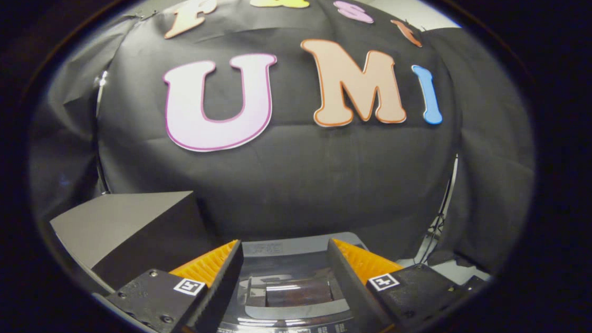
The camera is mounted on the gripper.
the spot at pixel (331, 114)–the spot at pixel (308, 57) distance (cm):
31
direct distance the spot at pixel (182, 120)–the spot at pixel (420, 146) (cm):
109
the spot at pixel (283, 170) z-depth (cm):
63
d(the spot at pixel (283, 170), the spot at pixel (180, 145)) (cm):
42
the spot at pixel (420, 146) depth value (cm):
72
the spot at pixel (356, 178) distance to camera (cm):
68
